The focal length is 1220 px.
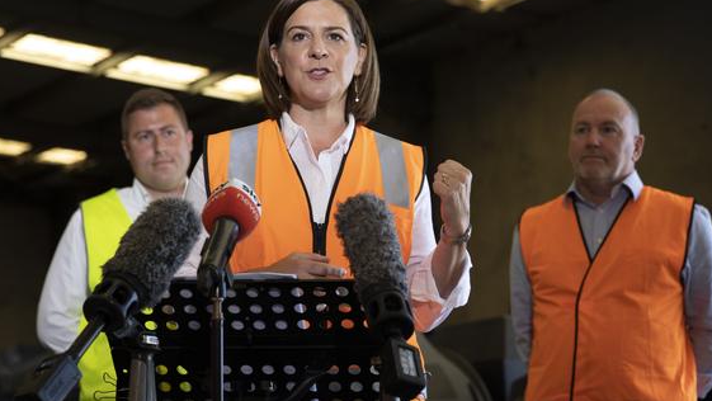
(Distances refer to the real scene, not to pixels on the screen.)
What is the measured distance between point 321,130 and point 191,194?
0.33 metres

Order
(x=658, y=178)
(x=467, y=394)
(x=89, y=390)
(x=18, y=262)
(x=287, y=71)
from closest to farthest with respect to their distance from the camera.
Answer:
(x=287, y=71) → (x=89, y=390) → (x=467, y=394) → (x=658, y=178) → (x=18, y=262)

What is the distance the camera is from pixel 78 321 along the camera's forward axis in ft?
13.2

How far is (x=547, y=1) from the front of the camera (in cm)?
1179

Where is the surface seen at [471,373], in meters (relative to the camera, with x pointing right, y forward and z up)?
(0.57, 6.06, -0.86)

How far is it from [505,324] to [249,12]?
19.2 ft

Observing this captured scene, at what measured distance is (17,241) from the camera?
61.1ft

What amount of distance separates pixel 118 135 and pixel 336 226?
13456 millimetres

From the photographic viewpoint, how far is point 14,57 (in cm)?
1190

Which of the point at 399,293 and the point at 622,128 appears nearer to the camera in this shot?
the point at 399,293

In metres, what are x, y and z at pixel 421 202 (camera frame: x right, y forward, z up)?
(0.14, 2.66, 0.00)

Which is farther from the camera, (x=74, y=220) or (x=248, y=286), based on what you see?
(x=74, y=220)

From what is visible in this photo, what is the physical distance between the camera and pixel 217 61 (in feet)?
40.5

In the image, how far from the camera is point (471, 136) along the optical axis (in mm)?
13127

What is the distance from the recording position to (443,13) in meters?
11.9

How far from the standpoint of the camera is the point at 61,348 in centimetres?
396

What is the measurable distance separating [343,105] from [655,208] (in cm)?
167

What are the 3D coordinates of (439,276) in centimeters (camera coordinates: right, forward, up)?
(17, 248, -15)

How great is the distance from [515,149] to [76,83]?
474 centimetres

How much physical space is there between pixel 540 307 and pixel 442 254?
5.60 feet

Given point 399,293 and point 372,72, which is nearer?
point 399,293

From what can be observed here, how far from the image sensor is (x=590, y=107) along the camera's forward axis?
4.35m

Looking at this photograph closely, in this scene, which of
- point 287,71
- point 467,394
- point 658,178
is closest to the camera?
point 287,71
